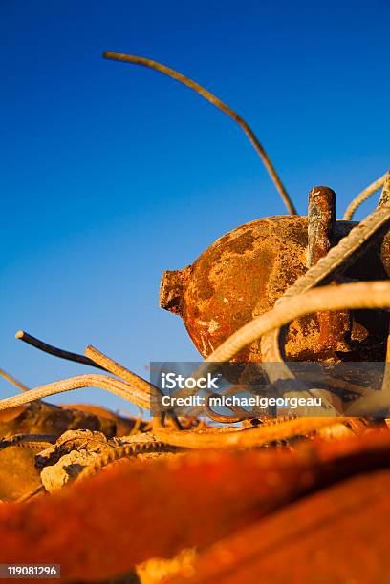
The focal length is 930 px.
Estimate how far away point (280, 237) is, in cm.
159.6
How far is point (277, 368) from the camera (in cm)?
111.2
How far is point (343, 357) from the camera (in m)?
1.523
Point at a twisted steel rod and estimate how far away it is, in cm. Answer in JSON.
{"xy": [216, 104], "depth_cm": 181.6}
